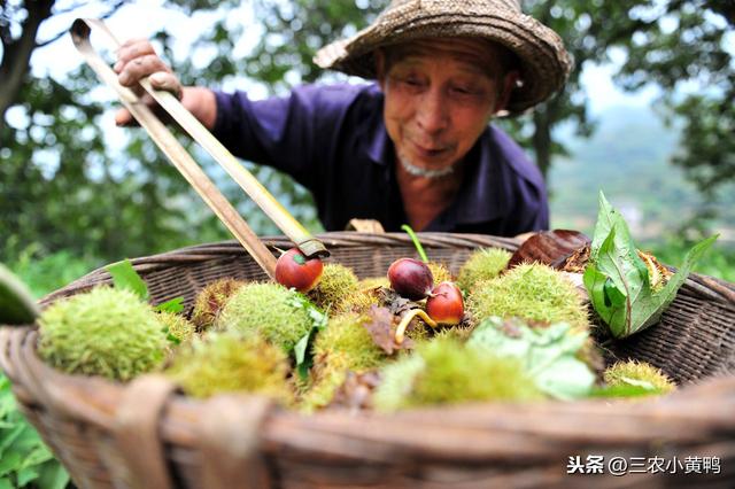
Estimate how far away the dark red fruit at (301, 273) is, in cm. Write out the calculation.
Opposite edges: (276, 261), (319, 279)
True span ≈ 3.1 cm
Span in the image = √((319 − 276)² + (279 − 261)²) = 47 px
Focal length ≈ 480 px
Distance = focal length × true span ÷ span in the image = 480 × 3.1 ÷ 47 = 31.7 cm
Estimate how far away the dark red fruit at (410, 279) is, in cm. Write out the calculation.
Opposite edges: (388, 278), (433, 278)
True span ≈ 3.0 cm
Span in the image = 433 − 388 = 45 px
Distance = focal length × true span ÷ span in the image = 480 × 3.0 ÷ 45 = 32.0 cm
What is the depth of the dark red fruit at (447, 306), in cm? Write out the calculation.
Opposite edges: (445, 281), (445, 325)
True span ≈ 2.7 cm
Span in the image = 325 − 281 = 44 px
Distance = focal length × true span ÷ span in the image = 480 × 2.7 ÷ 44 = 29.5 cm
